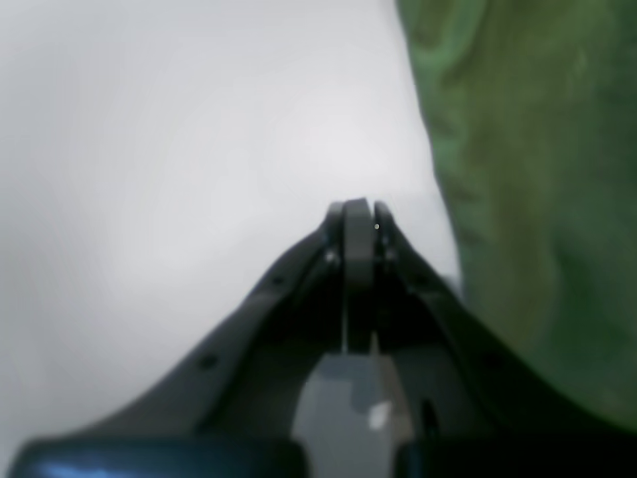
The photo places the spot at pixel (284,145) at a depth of 14.0 centimeters.
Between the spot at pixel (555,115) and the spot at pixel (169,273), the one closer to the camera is the spot at pixel (555,115).
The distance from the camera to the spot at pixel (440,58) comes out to 12.9 centimeters.
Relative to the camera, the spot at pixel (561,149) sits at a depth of 12.8 centimeters.
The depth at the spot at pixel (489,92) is 13.0 centimeters.
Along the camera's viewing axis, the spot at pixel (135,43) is 13.9 centimeters out.
